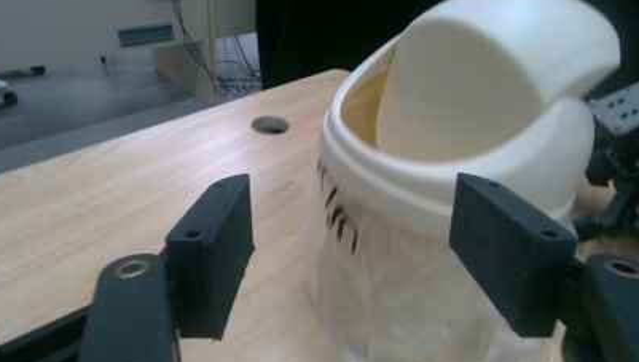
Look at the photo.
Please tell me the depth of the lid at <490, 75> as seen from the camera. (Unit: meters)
It's 0.145 m away.
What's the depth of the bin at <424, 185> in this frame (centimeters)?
I'd estimate 14.0 cm.
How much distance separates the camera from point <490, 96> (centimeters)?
It's 14.6 cm away.
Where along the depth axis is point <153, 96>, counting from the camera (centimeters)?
It's about 180.1 cm away.
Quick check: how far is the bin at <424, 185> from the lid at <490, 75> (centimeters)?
5.5 cm
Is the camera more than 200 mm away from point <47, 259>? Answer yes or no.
yes
